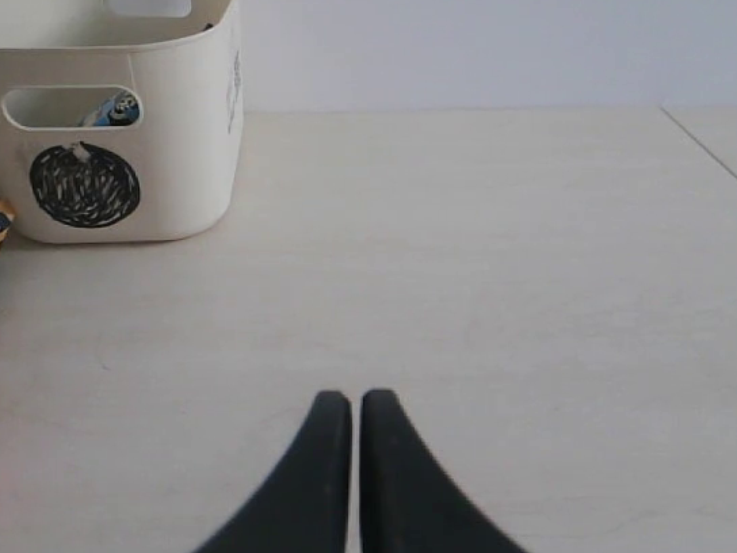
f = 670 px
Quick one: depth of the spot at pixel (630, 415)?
35.1 cm
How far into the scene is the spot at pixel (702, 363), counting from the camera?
38.3 cm
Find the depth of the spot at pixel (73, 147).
41.6 cm
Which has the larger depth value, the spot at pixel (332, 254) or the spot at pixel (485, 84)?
the spot at pixel (485, 84)
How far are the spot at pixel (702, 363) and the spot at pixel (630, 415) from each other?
6.6 cm
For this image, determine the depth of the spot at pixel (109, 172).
43.1 cm
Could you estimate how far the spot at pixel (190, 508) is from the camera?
30.5 cm
